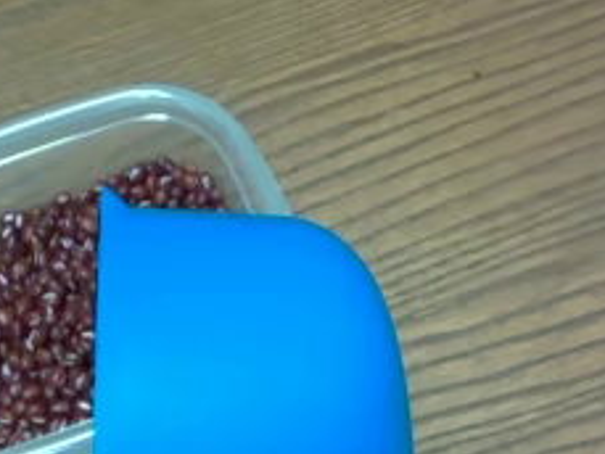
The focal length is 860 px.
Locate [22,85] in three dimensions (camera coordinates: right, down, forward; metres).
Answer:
(-0.126, -0.064, 0.373)

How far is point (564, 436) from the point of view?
32.5 centimetres

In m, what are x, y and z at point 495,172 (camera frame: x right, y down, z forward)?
(0.074, -0.021, 0.367)

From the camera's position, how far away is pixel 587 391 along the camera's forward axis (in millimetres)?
332

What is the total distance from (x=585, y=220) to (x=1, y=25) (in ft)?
0.870

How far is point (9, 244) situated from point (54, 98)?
0.315 feet

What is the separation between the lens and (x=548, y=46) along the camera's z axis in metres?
0.394

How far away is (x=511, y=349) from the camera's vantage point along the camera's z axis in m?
0.337

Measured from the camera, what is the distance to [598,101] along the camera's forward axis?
384mm

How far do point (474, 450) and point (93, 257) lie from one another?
0.151 meters

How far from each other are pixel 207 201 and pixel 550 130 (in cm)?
15.1

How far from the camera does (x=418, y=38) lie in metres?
0.393

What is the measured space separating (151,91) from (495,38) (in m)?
0.171

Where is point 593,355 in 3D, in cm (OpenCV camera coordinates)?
(10.2, 4.7, 33.8)

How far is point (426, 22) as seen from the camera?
397 mm

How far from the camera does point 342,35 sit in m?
0.392

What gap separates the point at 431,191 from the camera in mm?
362
